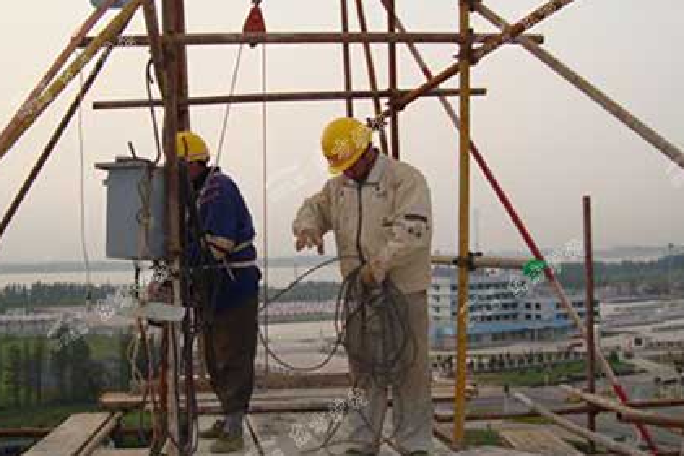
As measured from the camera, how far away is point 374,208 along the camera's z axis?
15.5 ft

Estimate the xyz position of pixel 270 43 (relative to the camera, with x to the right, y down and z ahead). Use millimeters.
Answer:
(-381, -987, 4626)

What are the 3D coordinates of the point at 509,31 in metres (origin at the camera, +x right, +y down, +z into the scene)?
(0.88, -1.04, 4.65)

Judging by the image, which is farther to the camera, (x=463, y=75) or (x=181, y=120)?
(x=181, y=120)

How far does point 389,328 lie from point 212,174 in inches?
56.6

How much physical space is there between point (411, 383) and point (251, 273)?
4.04ft

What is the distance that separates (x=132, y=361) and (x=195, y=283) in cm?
55

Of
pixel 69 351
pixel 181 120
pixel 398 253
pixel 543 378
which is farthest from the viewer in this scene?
pixel 69 351

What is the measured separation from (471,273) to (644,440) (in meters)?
3.13

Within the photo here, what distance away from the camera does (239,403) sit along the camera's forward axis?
5.21m

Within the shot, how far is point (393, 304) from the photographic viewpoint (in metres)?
4.73

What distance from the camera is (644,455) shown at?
3.94 meters

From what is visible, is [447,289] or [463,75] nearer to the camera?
[463,75]

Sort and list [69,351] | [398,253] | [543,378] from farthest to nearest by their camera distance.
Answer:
[69,351] → [543,378] → [398,253]

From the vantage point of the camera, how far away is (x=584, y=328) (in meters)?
6.32

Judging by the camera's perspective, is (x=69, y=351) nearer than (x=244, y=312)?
No

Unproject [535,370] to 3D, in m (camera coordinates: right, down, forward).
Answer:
(8.10, 6.01, 37.37)

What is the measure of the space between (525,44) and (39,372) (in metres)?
37.1

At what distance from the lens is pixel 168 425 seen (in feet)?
14.8

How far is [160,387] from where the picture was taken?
180 inches

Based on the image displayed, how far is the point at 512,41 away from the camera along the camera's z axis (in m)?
4.68

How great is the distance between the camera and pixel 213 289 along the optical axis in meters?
5.02

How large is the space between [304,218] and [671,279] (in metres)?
15.9
